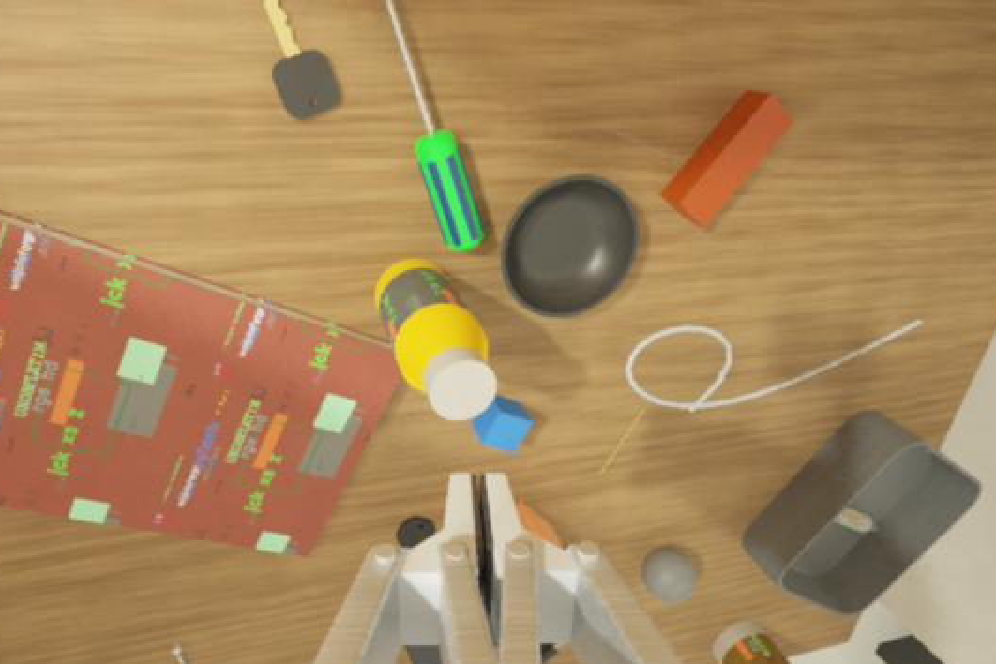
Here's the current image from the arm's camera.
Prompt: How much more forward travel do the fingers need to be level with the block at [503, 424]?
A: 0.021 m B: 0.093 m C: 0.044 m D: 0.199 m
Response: D

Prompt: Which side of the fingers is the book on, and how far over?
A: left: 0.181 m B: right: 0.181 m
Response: A

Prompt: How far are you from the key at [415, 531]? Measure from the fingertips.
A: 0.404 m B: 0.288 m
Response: B

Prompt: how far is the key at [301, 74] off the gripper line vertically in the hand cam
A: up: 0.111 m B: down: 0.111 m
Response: A

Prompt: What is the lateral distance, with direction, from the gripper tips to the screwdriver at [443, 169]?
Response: left: 0.007 m

